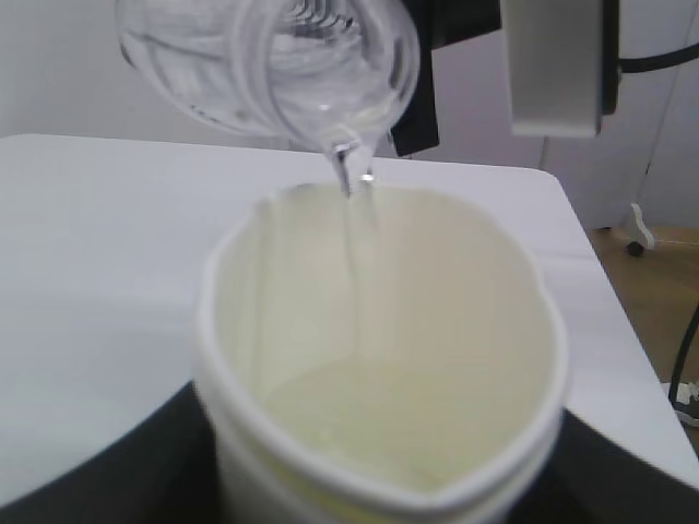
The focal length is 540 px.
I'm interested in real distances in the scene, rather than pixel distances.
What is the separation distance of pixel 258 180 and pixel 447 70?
1058mm

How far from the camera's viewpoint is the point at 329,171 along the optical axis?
1.727 ft

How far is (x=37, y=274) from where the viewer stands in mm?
357

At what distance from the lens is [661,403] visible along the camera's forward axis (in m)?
0.269

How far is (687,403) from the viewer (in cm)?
115.1

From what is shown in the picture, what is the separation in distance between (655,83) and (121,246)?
1.568 meters

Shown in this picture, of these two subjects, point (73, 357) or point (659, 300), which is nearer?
point (73, 357)

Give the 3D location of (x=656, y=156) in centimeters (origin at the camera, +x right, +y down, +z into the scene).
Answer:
(92.1, -26.3, 162.4)

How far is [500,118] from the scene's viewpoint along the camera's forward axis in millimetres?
1505

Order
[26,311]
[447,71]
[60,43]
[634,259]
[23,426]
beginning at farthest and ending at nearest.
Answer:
[634,259] > [447,71] > [60,43] > [26,311] > [23,426]

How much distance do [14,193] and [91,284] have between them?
0.180 m

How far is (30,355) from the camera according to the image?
0.947 ft

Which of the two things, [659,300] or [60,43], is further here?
[659,300]

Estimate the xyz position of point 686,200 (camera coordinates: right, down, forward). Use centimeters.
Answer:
(106.2, -13.9, 171.1)

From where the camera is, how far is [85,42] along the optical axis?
62.9 cm

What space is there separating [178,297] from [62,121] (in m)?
0.424

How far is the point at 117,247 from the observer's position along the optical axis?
0.390m
